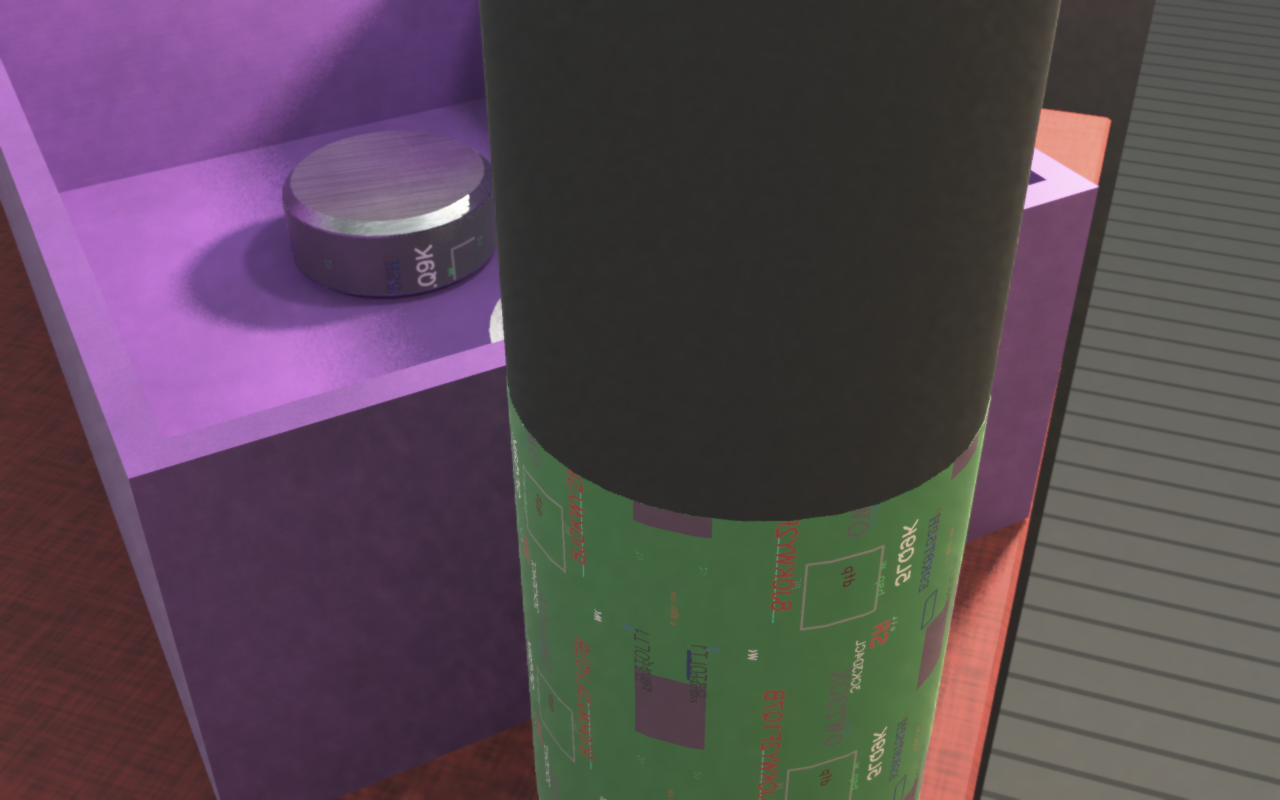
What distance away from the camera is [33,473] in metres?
0.480

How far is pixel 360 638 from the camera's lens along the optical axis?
13.61 inches

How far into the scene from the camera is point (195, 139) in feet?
2.126

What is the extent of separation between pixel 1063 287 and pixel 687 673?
207 mm

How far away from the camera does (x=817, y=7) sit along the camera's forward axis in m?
0.179

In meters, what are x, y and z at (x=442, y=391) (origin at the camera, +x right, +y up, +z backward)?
(-0.044, 0.002, -0.317)

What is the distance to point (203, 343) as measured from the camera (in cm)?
53.6

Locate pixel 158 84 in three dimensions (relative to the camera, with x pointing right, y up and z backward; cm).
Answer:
(-21.2, 13.9, -62.7)

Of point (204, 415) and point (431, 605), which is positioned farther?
point (204, 415)

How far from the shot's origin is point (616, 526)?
23.6cm

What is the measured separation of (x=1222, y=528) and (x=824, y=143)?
1.640 m

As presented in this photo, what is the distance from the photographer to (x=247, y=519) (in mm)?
310

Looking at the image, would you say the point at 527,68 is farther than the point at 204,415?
No

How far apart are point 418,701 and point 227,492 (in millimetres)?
92

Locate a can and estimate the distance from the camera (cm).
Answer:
(390, 214), 54.3 cm

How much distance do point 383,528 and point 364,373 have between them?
198 millimetres

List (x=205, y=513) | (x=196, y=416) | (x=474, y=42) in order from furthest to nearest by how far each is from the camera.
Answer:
(x=474, y=42), (x=196, y=416), (x=205, y=513)

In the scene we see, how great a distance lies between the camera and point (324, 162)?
1.896ft
